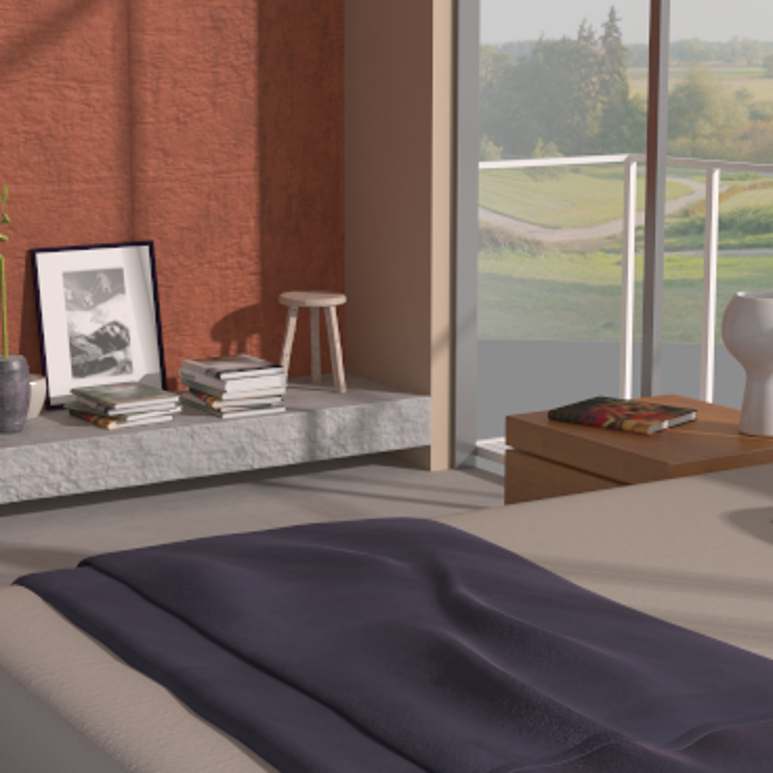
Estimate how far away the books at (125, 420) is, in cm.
624.4
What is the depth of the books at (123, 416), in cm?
625.4
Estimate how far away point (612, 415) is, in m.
4.702
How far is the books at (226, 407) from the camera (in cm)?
641.5
